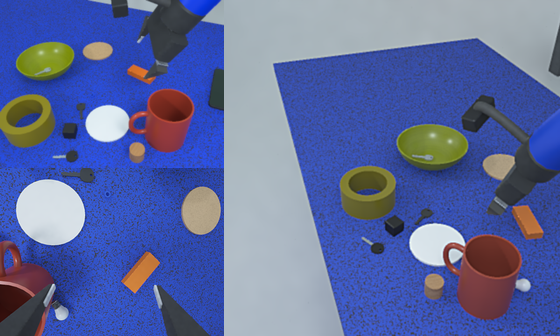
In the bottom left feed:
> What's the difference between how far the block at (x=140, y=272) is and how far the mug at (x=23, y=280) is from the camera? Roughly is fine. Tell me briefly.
111 millimetres.
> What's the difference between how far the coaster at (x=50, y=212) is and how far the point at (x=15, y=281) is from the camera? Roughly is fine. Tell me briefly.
81 millimetres.
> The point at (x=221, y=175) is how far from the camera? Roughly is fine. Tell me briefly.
About 314 millimetres from the camera.
